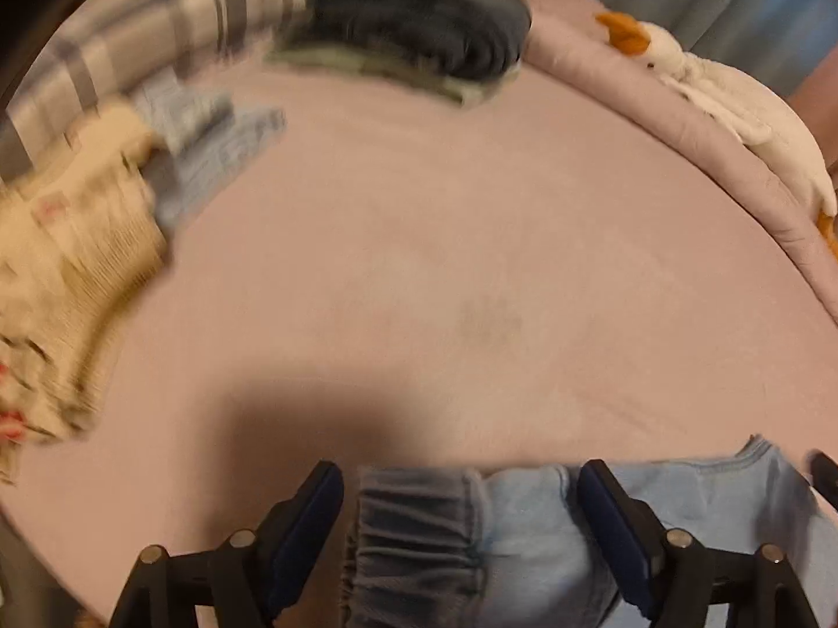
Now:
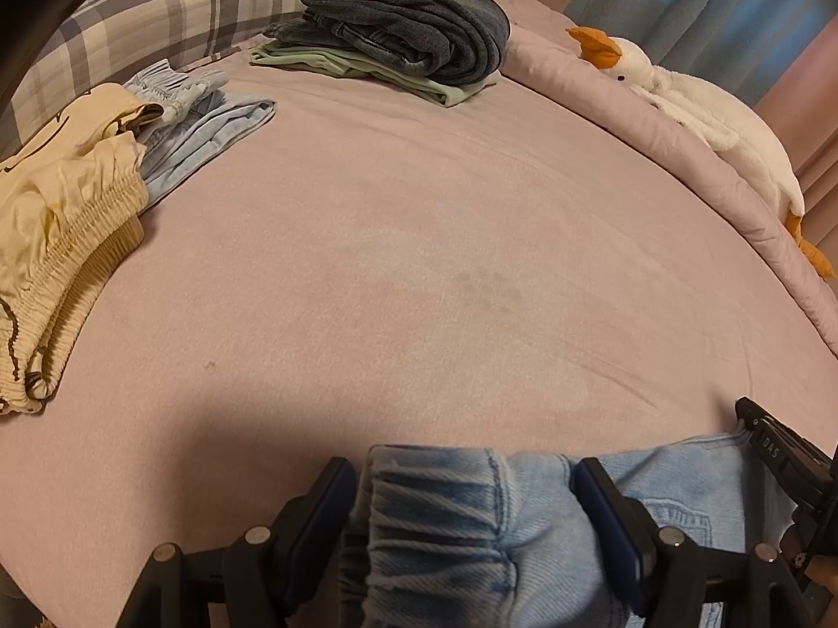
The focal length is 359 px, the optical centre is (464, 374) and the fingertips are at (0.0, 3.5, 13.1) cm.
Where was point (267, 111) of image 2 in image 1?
[277, 122]
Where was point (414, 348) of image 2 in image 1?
[414, 380]
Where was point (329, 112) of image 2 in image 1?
[339, 122]
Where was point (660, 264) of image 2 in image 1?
[676, 275]
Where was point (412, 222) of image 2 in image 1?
[417, 245]
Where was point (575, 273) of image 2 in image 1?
[582, 293]
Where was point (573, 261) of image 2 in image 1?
[581, 280]
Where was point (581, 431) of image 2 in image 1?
[571, 457]
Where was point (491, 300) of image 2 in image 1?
[492, 327]
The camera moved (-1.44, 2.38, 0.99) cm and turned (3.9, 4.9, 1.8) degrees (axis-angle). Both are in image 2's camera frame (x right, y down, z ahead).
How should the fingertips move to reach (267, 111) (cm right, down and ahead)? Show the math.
In image 1: (277, 122)
Lens distortion: too large to triangulate
Depth: about 16.8 cm
Right of the camera: about -13.7 cm
Down from the camera: about -18.2 cm
Offset = (right, down, depth) - fingertips = (-13.7, -18.2, 16.8) - (0.0, 3.5, 13.1) = (-13.7, -21.7, 3.7) cm
Between the fingers? no
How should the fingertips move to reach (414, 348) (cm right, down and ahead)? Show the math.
In image 1: (414, 380)
Lens distortion: small
With the camera's turn undone = (414, 380) rotated by (-3.9, -4.9, -1.8) degrees = (383, 407)
Shift in y = 407 - 348 = 59 px
Pixels from centre = 407 - 374 = 33 px
Depth = (focal length * move down - pixels from centre * move ahead) / shift = (359 * 2.38 - 33 * 0.99) / 59 = (854.42 - 32.67) / 59 = 821.75 / 59 = 13.9 cm
Right of the camera = (x - centre x) * depth / focal length = (414 - 464) * 13.9 / 359 = -1.9 cm
Down from the camera = (y - centre y) * depth / focal length = (348 - 374) * 13.9 / 359 = -1.0 cm
Offset = (right, down, depth) - fingertips = (-1.9, -1.0, 13.9) - (0.0, 3.5, 13.1) = (-1.9, -4.5, 0.8) cm
Between the fingers? no
